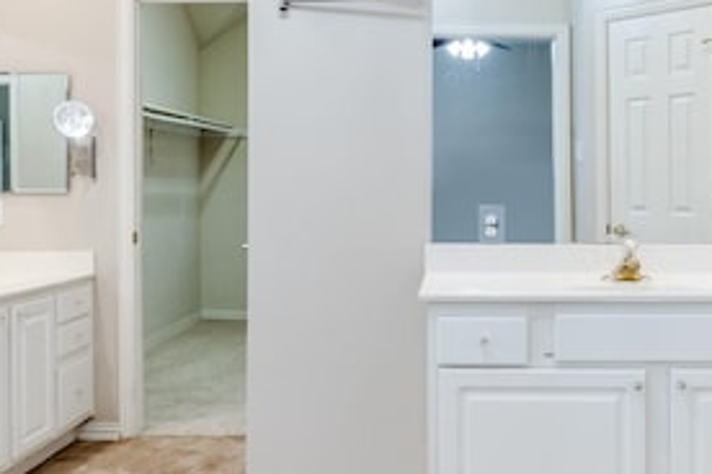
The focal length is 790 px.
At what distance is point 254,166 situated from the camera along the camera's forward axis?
2.65m

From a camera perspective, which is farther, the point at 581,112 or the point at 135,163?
the point at 135,163

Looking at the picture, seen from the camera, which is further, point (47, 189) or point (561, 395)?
point (47, 189)

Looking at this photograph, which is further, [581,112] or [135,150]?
[135,150]

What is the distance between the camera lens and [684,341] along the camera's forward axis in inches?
78.0

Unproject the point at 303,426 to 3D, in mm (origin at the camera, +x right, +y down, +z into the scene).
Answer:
(-151, 605, 2688)

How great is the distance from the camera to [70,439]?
3.85m

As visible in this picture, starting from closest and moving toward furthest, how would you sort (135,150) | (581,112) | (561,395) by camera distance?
(561,395), (581,112), (135,150)

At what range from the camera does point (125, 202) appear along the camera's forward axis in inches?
147

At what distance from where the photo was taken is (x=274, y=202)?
2.64 meters

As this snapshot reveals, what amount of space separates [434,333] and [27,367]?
1.90 metres

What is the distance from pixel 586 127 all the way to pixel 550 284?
0.57 meters

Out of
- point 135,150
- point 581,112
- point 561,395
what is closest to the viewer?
point 561,395

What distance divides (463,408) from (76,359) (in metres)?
2.15

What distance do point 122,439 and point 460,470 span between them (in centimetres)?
222

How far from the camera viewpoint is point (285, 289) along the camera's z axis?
105 inches

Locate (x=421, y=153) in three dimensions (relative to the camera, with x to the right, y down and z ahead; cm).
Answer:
(23, -28, 258)

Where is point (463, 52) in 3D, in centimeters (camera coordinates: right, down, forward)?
(36, -61, 255)

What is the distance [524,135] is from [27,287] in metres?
2.03

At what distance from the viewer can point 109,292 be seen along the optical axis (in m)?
3.79

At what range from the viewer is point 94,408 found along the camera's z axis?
12.7ft

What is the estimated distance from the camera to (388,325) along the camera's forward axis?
2.62m

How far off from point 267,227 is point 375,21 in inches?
29.9
